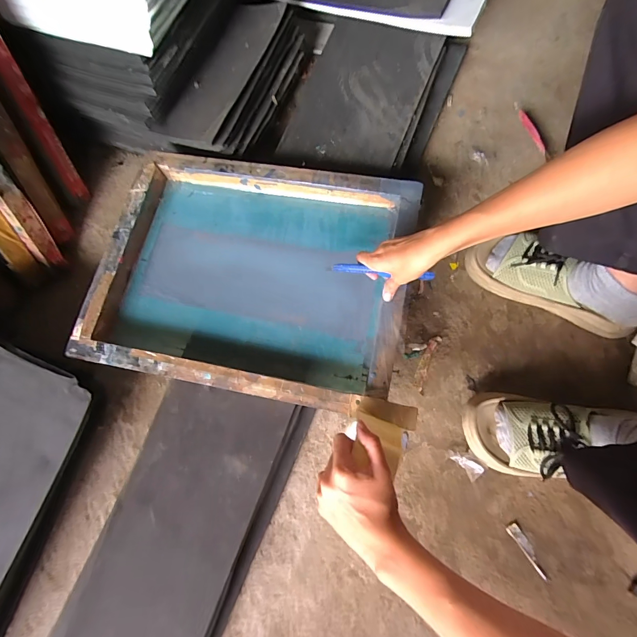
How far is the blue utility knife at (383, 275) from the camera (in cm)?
47.6
